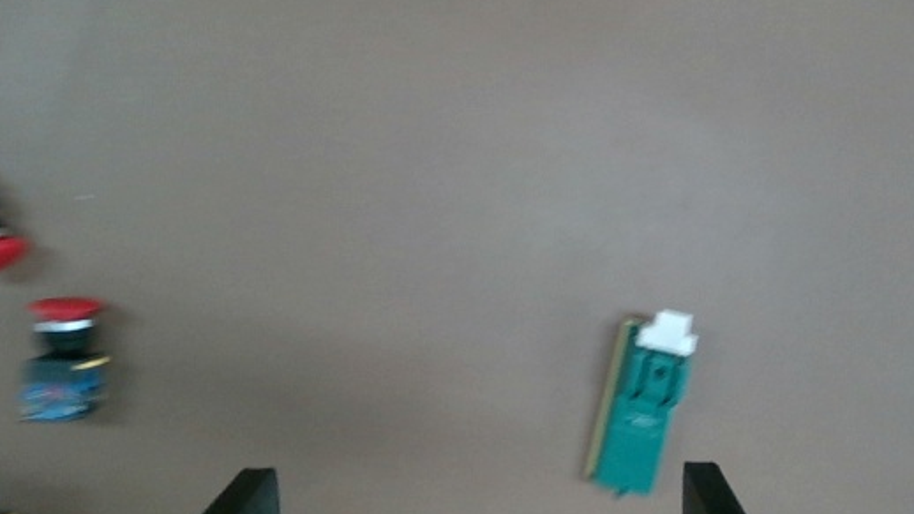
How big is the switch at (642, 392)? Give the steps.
Actual size ≈ 13.6 cm
Edges: (616, 493), (665, 310)
Size in pixels = √((665 − 616)² + (493 − 310)²) = 189 px
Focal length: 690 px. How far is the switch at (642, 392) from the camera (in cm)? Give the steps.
Depth = focal length × actual size / size in pixels = 690 × 13.6 / 189 = 49.7 cm
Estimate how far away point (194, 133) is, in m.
0.485
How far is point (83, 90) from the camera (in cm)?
47.6
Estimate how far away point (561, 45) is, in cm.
52.0
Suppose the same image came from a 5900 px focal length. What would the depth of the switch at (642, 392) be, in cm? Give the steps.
Depth = focal length × actual size / size in pixels = 5900 × 13.6 / 189 = 424.6 cm
